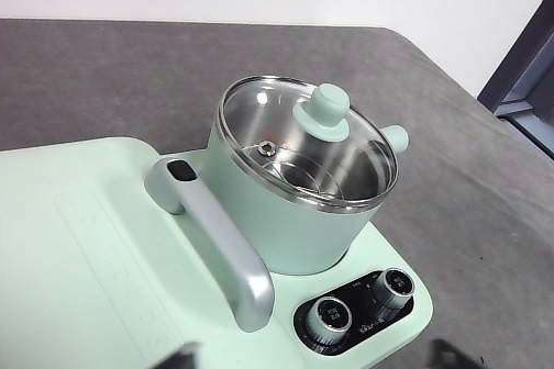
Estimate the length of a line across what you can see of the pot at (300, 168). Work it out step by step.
Real size ≈ 14.4 cm
Edges: (214, 121), (369, 219)
Size in pixels = √((369 − 214)² + (219 − 121)²) = 183 px
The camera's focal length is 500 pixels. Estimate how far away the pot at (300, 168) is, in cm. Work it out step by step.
Depth = focal length × real size ÷ size in pixels = 500 × 14.4 ÷ 183 = 39.3 cm
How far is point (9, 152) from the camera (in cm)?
35.4
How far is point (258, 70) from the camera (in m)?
0.740
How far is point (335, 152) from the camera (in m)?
0.407
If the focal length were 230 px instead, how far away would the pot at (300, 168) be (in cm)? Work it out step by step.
Depth = focal length × real size ÷ size in pixels = 230 × 14.4 ÷ 183 = 18.1 cm
